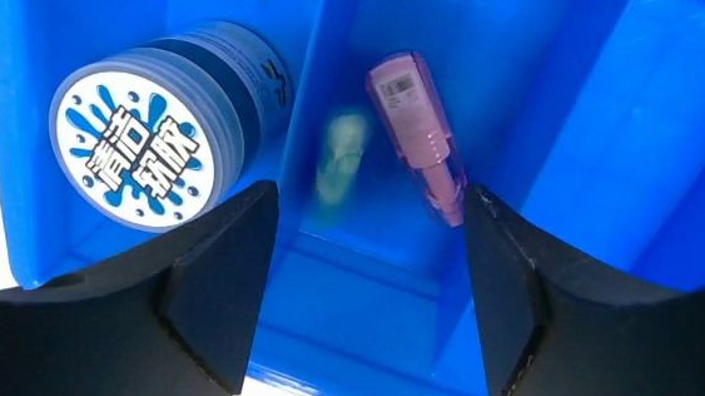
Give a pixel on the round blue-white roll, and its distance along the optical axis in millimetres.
[145, 139], 164 millimeters

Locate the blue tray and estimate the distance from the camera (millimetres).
[696, 84], 195 millimeters

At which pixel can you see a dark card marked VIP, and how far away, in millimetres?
No dark card marked VIP in view, so I can't say.

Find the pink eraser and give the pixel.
[418, 133]

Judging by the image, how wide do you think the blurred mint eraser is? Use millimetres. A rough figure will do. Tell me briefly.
I'd put it at 19 millimeters.

